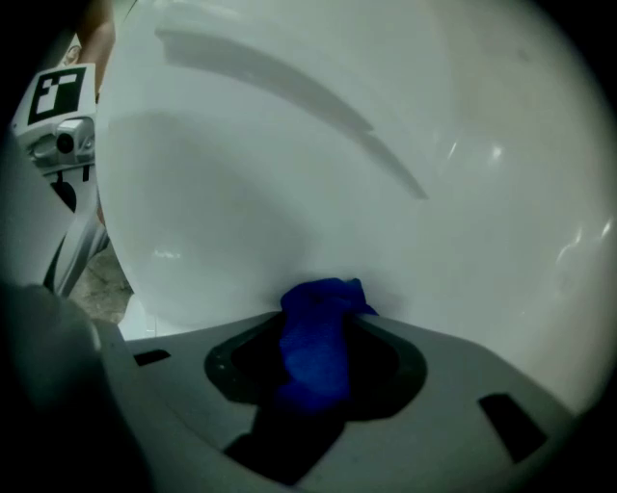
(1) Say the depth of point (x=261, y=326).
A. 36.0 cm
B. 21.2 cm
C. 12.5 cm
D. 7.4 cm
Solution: D.
